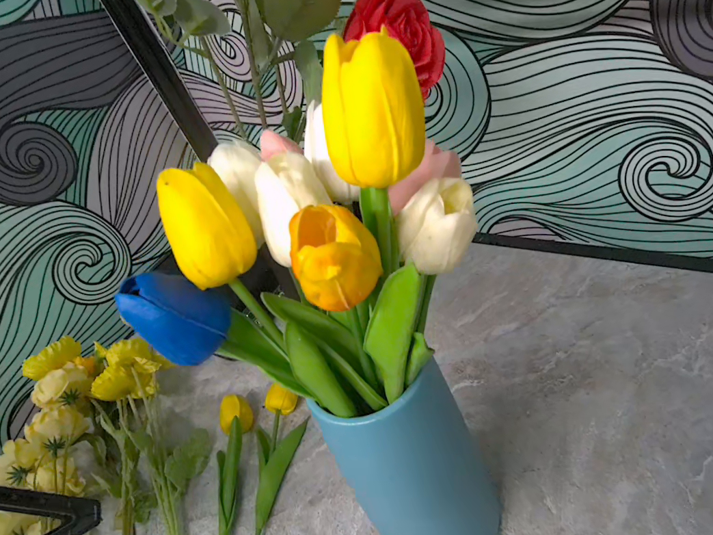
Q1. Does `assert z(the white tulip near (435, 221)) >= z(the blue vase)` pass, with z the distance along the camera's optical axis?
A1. No.

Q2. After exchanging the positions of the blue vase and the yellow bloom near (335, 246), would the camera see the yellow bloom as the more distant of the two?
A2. Yes.

